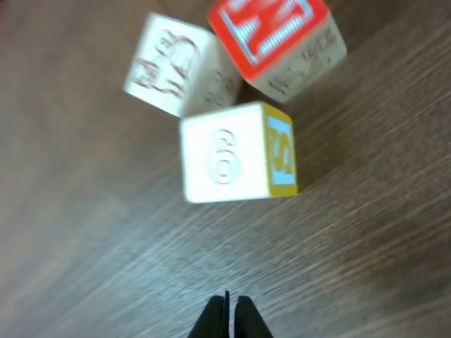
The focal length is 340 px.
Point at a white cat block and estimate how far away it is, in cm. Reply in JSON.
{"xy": [184, 77], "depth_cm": 11.6}
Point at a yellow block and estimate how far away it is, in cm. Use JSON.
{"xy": [282, 166], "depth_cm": 11.4}
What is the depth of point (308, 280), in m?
0.126
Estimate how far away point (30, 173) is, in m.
0.211
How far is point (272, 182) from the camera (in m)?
0.106
